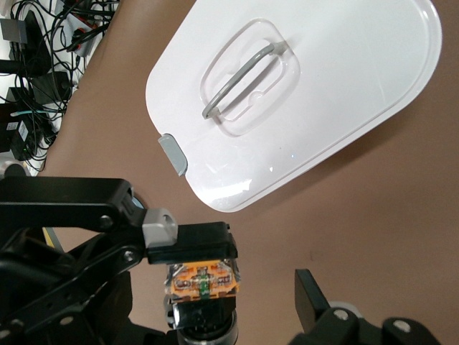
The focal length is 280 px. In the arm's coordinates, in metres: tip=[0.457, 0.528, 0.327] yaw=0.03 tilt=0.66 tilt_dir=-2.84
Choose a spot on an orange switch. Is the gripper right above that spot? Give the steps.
Orange switch: pixel (204, 278)
Spot straight below the gripper: (351, 164)
Gap right in the image ≈ -0.036 m
Gap up in the image ≈ -0.038 m
Image right, in the arm's axes = (cos(yaw), sin(yaw)) = (cos(0.03), sin(0.03)) = (1.000, 0.030)
Image up, in the arm's axes = (-sin(yaw), cos(yaw)) = (-0.030, 1.000)
Move = gap right · image right + gap up · image up = -0.036 · (1.000, 0.030) + (-0.038) · (-0.030, 1.000) = (-0.035, -0.039) m
Target = tip + move = (0.457, 0.528) + (-0.035, -0.039) = (0.422, 0.489) m
Length of the move = √((-0.035)² + (-0.039)²) = 0.052 m
Lined up (within 0.02 m)? 0.052 ≥ 0.02, so no
